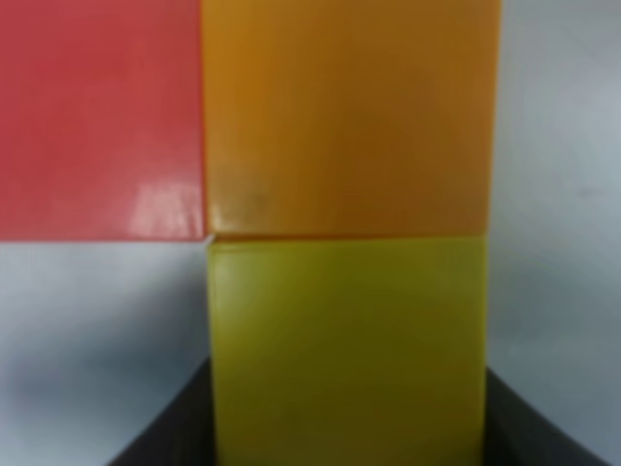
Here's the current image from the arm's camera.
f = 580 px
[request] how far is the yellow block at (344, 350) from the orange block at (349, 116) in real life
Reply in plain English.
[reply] 3.5 centimeters
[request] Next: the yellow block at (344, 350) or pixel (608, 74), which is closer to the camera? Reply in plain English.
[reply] The yellow block at (344, 350).
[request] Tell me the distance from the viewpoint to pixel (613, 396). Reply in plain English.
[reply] Approximately 9.8 centimeters.
